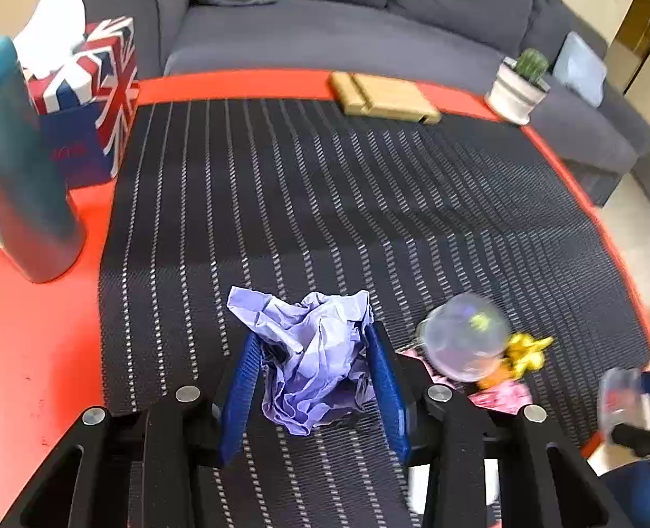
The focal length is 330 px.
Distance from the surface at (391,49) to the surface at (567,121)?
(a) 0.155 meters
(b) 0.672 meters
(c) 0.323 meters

b

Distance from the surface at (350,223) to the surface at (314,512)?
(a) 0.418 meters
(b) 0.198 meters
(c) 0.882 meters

b

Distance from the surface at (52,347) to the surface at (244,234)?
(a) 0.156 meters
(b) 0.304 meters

a

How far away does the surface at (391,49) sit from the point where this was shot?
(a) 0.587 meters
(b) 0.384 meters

a

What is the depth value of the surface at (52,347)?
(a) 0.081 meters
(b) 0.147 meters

b

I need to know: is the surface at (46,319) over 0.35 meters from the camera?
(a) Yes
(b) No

b

